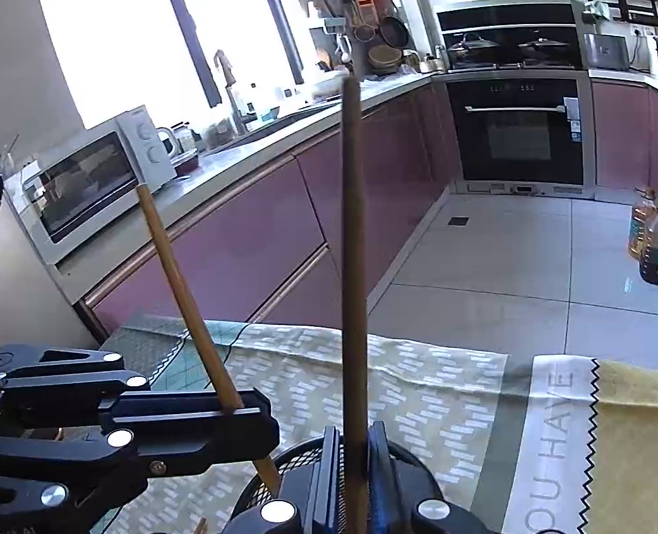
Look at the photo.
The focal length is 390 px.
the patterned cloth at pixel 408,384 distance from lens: 11 inches
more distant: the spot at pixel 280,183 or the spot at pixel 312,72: The spot at pixel 312,72
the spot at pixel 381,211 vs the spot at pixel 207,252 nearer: The spot at pixel 207,252
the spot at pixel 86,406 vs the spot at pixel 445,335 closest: The spot at pixel 86,406
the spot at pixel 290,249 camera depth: 45 inches
